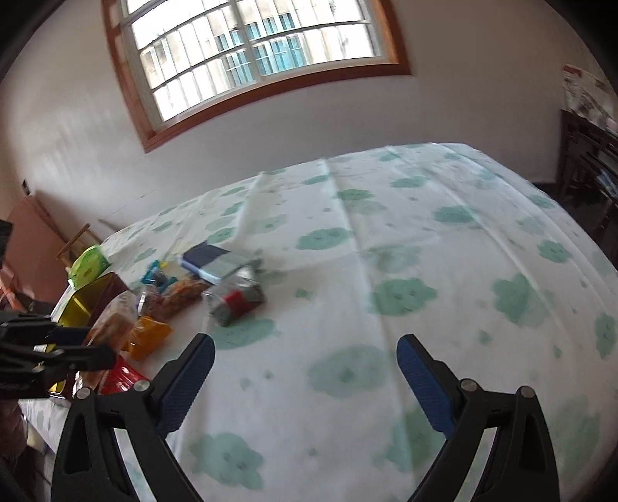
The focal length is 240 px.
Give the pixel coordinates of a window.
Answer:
[263, 54]

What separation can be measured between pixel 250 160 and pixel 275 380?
1.210 meters

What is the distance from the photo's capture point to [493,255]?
20.1cm

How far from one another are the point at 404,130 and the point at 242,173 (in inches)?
35.97

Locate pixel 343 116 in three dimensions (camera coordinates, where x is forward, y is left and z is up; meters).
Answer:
(1.003, -0.198, 0.753)

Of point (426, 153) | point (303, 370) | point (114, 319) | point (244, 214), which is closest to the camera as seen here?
point (303, 370)

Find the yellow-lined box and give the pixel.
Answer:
(83, 303)

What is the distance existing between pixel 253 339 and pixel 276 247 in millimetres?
137

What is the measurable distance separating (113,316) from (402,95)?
54.04 inches

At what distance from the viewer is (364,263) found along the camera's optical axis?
246mm

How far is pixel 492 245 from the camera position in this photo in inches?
8.33

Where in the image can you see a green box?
(91, 265)

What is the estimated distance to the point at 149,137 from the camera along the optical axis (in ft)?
3.384

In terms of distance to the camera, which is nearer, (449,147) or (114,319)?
(114,319)

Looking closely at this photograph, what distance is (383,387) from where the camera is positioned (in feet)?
0.483

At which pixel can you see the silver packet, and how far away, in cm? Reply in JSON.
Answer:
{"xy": [236, 297], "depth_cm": 22.2}

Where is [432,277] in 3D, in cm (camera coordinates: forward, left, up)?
(20.7, -12.5, -1.1)

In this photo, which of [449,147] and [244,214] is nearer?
[244,214]

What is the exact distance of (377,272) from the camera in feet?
0.762

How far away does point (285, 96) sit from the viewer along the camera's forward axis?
942 millimetres

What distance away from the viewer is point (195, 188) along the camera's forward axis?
49.08 inches
